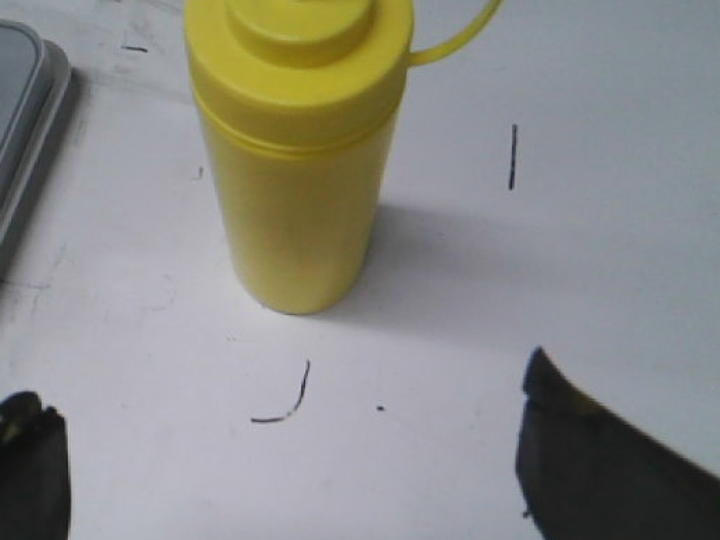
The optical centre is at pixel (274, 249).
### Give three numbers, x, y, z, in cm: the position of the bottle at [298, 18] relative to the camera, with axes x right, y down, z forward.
(0.6, -5.5, 16.4)

